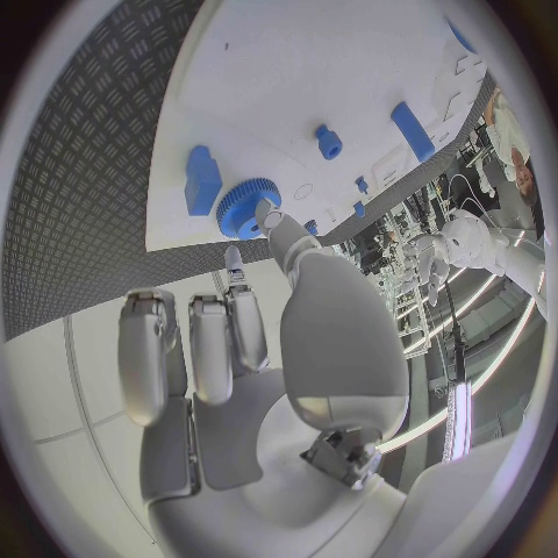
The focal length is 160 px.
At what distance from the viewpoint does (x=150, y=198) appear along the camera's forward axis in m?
0.079

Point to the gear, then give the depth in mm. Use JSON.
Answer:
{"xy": [245, 208], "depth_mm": 122}

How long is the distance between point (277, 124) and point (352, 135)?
7.6cm

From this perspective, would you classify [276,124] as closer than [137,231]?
Yes

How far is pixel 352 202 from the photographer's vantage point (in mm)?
276

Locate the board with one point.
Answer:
(267, 81)

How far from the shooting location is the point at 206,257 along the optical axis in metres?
0.210

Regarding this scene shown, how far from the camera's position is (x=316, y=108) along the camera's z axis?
0.223 feet

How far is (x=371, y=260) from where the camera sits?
1757 mm

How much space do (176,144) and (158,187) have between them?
0.028 metres

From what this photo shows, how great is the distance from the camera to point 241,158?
91 mm

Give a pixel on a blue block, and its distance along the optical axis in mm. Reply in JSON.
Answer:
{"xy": [200, 177], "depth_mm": 63}

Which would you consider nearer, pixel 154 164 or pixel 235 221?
pixel 154 164

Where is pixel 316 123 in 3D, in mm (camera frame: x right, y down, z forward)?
(27, -77, 77)

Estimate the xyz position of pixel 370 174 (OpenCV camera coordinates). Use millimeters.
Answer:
(145, -125, 189)

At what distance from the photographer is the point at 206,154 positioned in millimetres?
70

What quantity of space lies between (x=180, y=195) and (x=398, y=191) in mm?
528

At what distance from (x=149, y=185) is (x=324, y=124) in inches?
4.47

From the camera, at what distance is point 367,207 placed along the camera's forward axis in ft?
1.205

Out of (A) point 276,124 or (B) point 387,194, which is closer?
(A) point 276,124
